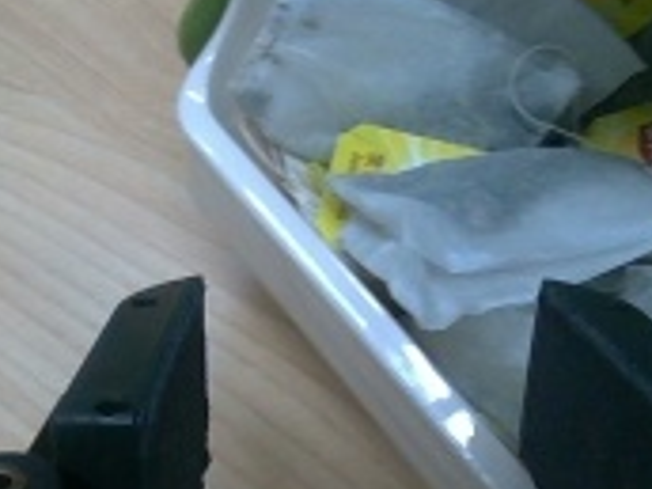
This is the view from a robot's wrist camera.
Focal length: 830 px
- Is it more than 50 cm from the camera to point (66, 119)? Write 1 for yes and 0 for no.
- 0
- Is it more than 27 cm from the camera to the white box at (320, 263)? Write 1 for yes and 0 for no.
- 0
- Is it more than 50 cm from the camera to point (28, 20)? Write 1 for yes and 0 for no.
- 0
- Is it more than 20 cm from the camera to point (350, 168)? Write 1 for yes and 0 for no.
- 0
- Is it more than 60 cm from the camera to point (54, 89)? Write 1 for yes and 0 for no.
- 0
- Is it more than 40 cm from the camera to point (47, 289)? Write 1 for yes and 0 for no.
- 0
- Need the closer of point (551, 471) and point (608, 123) to the camera.
- Point (551, 471).
